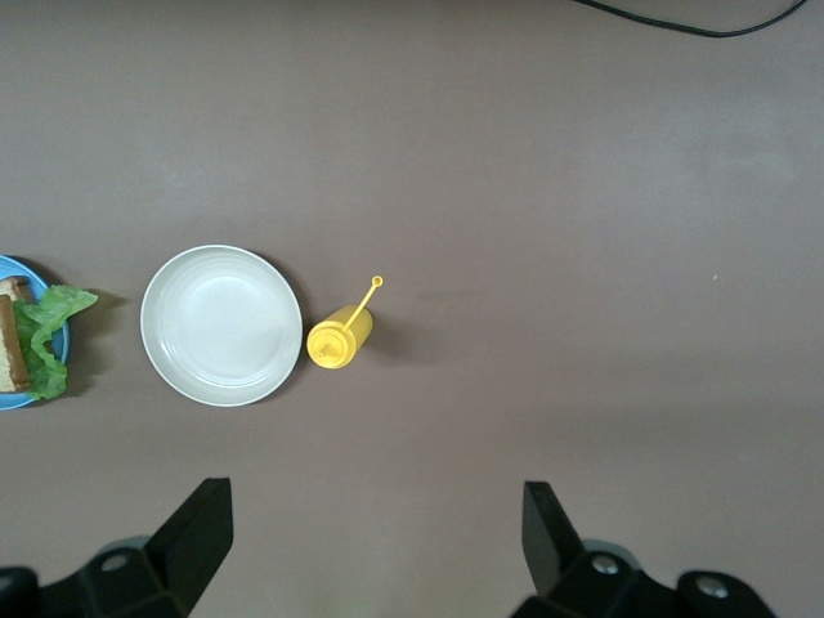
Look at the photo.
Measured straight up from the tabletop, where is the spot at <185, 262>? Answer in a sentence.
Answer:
It's 16 millimetres up.
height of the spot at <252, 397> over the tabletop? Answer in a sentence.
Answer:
It's 22 millimetres up.
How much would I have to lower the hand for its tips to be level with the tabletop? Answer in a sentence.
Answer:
I'd estimate 450 millimetres.
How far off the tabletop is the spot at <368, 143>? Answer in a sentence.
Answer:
It's 0 millimetres up.
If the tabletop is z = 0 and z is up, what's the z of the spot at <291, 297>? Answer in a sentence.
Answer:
It's 22 millimetres up.
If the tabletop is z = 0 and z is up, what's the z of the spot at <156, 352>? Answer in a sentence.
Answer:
It's 19 millimetres up.
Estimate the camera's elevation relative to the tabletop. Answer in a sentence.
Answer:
The camera is at 603 millimetres.
